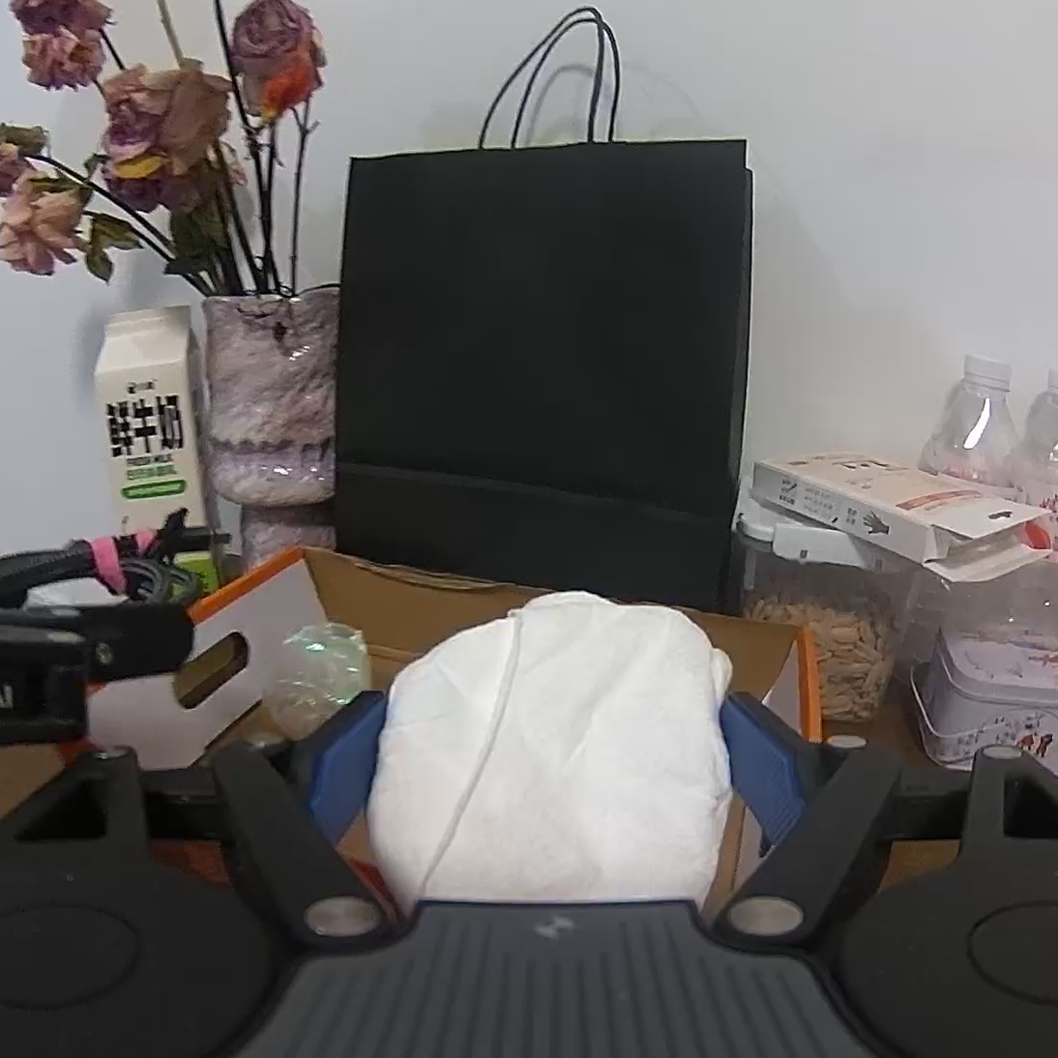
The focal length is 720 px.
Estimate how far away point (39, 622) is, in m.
0.111
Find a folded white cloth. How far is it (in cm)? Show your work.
Location: (556, 758)
Edges: (378, 752), (725, 746)
Size in the image = √((725 - 378)² + (752 - 746)²) = 347 px
Real size ≈ 6.1 cm
Distance from the camera = focal length · real size / size in the image = 720 · 6.1 / 347 = 12.7 cm
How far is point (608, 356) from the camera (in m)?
0.376
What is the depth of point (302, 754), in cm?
10.0
